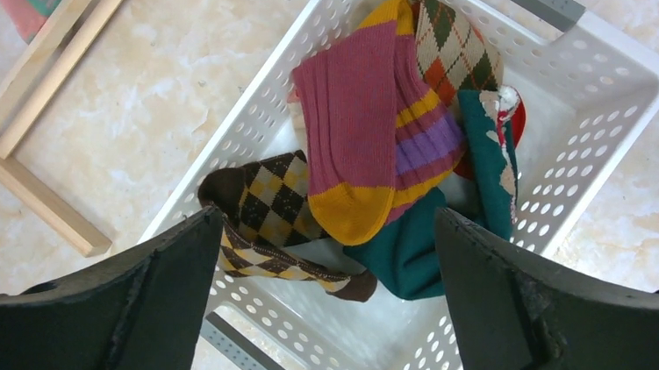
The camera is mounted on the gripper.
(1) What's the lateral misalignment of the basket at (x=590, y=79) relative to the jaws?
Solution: Right: 179 mm.
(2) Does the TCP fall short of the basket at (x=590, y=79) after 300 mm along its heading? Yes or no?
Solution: No.
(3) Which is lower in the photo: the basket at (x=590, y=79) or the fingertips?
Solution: The fingertips.
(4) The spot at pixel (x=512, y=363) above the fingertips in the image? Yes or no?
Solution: No.
